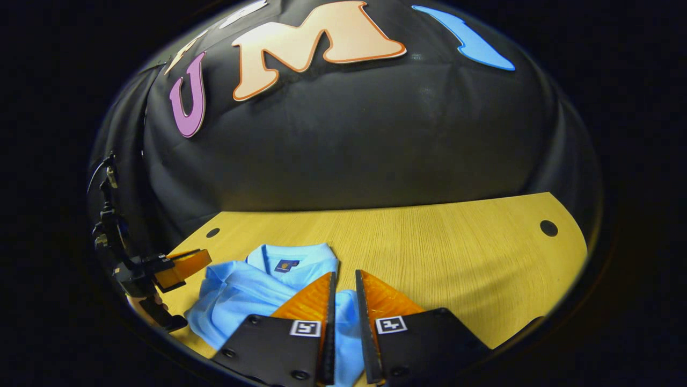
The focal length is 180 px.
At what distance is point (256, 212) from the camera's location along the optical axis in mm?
478

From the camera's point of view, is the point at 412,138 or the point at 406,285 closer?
the point at 406,285

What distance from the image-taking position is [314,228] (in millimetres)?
361

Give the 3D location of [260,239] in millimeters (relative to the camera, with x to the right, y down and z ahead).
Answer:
(-195, 109, 357)

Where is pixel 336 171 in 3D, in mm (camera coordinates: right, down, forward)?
(-15, -62, 345)

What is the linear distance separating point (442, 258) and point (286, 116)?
0.395 m

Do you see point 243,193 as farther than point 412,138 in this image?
Yes

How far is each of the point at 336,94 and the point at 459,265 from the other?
1.223ft

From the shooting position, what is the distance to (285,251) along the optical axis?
29.7 cm

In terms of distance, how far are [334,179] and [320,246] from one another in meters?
0.159

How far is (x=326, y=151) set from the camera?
0.325 meters

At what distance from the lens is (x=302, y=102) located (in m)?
0.273

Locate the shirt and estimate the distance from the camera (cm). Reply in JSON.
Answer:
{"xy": [309, 270], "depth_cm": 23.5}

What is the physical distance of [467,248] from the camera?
0.211 metres

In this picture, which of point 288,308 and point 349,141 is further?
point 349,141

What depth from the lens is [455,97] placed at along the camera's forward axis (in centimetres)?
20.6

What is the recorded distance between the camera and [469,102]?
20.3cm

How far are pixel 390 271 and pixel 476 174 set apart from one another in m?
0.279
